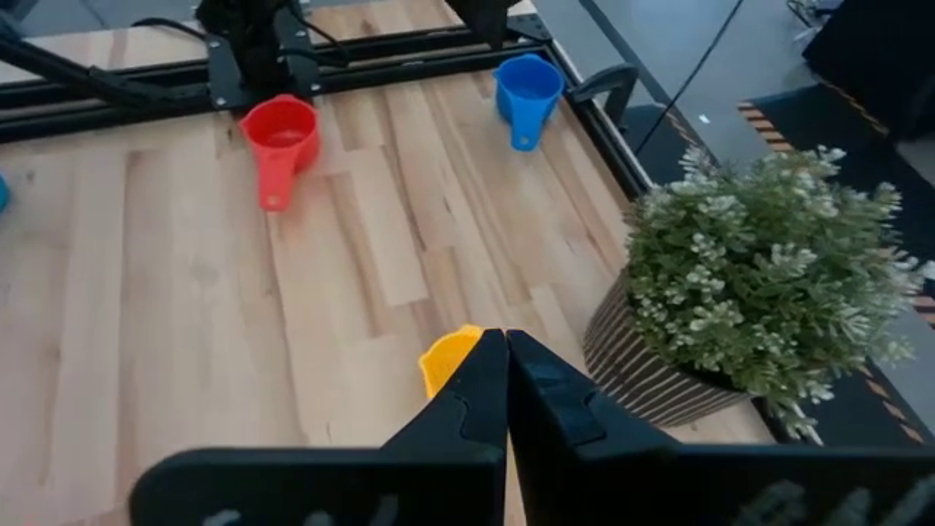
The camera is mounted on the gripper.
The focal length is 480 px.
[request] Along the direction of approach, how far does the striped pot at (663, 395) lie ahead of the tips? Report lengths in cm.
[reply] 19.9 cm.
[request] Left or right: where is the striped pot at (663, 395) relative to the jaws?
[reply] Right.
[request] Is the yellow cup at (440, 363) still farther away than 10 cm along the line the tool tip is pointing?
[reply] Yes.
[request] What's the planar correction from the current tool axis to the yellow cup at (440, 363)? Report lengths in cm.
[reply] 3.1 cm to the left and 16.1 cm down.
